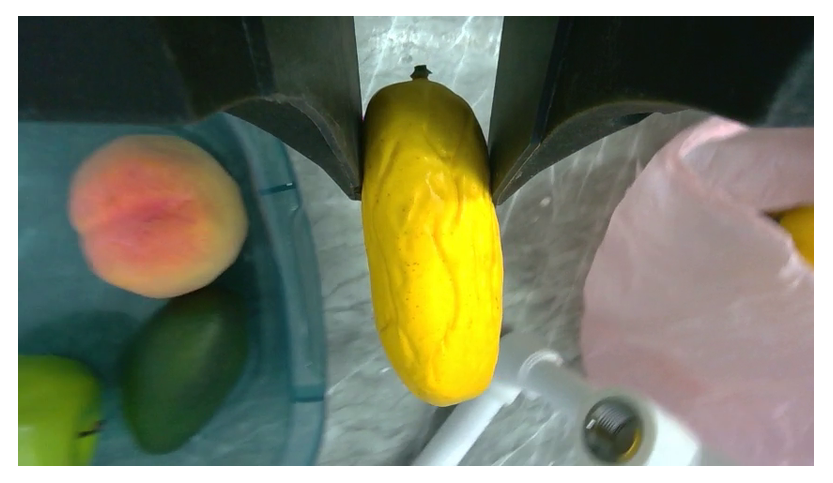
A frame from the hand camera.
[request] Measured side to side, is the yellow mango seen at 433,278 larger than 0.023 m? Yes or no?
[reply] yes
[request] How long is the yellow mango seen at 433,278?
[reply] Approximately 0.112 m.
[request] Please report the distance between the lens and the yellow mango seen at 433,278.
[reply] It's about 0.126 m away.
